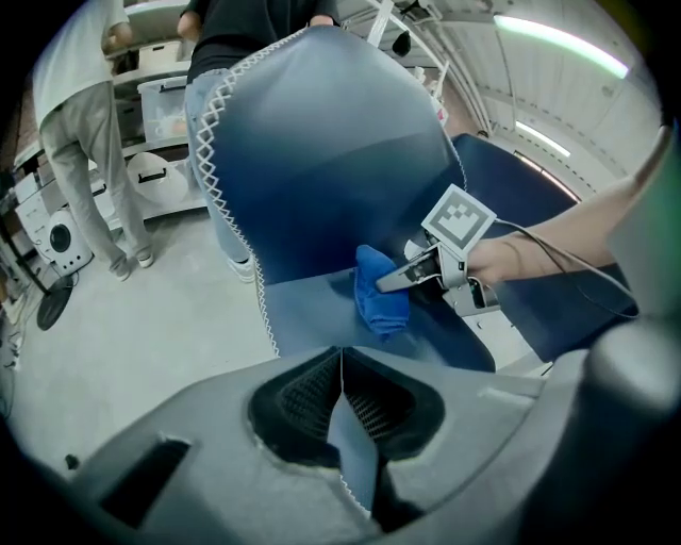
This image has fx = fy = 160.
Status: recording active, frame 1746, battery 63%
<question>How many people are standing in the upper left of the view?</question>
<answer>Two people are standing there.</answer>
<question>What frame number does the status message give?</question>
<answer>Frame 1746</answer>
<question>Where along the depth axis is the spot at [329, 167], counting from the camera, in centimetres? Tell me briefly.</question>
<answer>17.6 centimetres.</answer>
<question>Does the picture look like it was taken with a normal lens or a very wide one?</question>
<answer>A very wide, fisheye-like lens.</answer>
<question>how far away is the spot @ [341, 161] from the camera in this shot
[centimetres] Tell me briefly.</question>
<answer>The depth is 17.8 centimetres.</answer>
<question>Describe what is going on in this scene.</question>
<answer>In a brightly lit indoor space, someone's arm reaches in from the right with a gripper device that holds a blue cloth against a dark blue surface with white zigzag stitching along its edge. Two people stand near storage shelves in the background. The jaws of another gripper are visible at the bottom of the view.</answer>
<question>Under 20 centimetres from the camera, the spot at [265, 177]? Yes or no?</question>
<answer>yes</answer>
